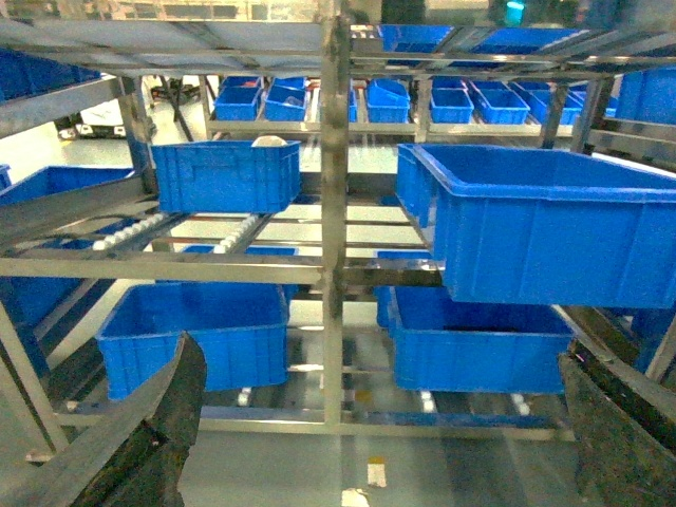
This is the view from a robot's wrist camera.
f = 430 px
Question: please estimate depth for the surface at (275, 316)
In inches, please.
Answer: Looks like 52.2 in.

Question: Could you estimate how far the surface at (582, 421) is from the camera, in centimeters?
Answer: Roughly 9.8 cm from the viewpoint.

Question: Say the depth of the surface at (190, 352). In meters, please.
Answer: That's 0.091 m.

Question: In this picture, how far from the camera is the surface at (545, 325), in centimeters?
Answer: Maybe 115.4 cm.

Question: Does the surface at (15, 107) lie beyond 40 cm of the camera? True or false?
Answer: true

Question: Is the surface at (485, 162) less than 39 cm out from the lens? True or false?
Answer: false

